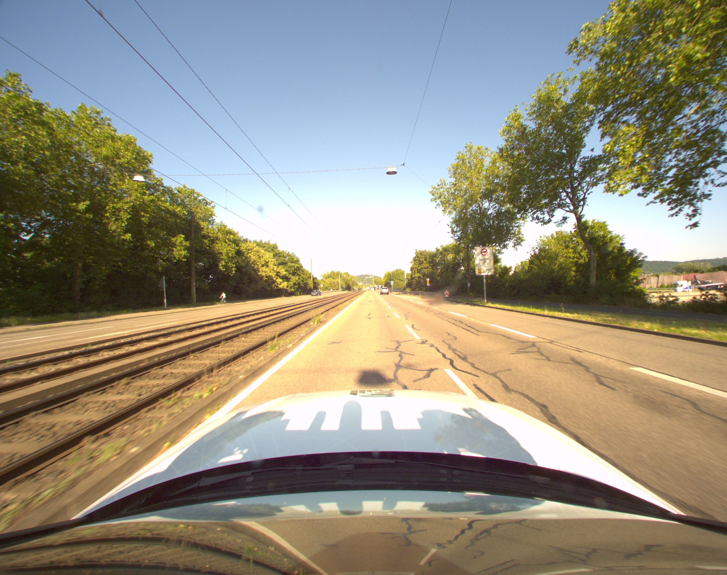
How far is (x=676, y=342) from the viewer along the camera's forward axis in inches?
272

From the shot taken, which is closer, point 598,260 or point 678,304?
point 678,304

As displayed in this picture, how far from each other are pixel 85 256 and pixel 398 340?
28.9 metres

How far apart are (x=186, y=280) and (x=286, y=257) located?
40.8 meters

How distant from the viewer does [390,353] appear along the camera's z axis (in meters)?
6.32

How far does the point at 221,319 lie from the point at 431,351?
12971mm

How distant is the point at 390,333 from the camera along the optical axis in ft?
29.5

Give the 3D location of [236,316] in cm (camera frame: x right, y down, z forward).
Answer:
(-818, 186, 1678)

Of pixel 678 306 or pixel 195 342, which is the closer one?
pixel 195 342

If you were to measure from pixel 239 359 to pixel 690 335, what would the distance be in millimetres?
11653

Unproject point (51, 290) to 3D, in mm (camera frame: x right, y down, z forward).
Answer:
(-25806, 376, 22163)

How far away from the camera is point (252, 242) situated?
6731 cm

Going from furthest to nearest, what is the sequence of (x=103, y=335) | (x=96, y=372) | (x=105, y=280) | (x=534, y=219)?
(x=105, y=280), (x=534, y=219), (x=103, y=335), (x=96, y=372)

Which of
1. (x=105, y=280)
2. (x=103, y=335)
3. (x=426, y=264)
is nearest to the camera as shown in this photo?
(x=103, y=335)

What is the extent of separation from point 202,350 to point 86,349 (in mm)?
3666

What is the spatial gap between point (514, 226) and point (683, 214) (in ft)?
64.9

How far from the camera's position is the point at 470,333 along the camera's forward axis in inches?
351

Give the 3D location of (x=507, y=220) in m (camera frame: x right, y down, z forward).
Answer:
(13.20, -6.15, 25.84)

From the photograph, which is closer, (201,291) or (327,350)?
(327,350)

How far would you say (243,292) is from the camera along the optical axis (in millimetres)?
48653

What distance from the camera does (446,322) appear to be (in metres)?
11.7

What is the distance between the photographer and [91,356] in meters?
7.34

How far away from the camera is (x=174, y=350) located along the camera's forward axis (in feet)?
23.4
